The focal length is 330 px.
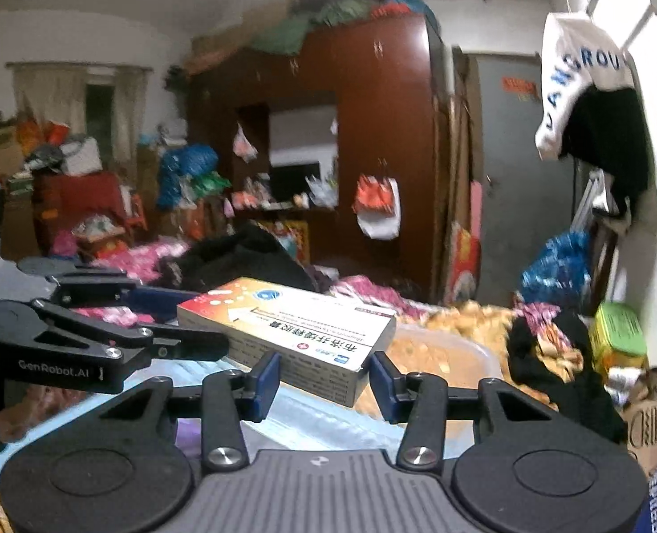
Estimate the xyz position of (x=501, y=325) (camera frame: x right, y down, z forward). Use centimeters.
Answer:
(59.1, 19.5, 101.0)

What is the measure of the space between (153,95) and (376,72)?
2689 millimetres

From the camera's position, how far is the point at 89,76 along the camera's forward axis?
2.462 meters

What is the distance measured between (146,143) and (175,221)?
105.1cm

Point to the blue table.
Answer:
[311, 423]

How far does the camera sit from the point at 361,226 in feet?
8.304

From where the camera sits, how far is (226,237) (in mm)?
1569

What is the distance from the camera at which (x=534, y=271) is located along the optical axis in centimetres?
130.9

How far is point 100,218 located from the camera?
2460 millimetres

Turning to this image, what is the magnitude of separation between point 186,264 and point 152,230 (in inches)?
87.65

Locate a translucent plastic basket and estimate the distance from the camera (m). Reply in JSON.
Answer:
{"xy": [462, 357], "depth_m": 0.269}

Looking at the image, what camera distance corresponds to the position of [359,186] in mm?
2475

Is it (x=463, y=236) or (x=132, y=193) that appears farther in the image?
(x=132, y=193)

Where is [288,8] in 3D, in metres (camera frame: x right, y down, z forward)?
(-0.367, -2.427, 2.397)

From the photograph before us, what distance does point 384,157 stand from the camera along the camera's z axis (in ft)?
7.761

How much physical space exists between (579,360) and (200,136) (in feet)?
12.128

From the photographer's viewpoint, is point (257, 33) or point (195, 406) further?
point (257, 33)

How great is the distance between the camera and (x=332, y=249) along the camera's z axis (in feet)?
9.078

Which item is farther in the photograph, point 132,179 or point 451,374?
point 132,179

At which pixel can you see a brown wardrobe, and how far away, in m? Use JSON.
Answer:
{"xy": [373, 117], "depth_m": 2.324}
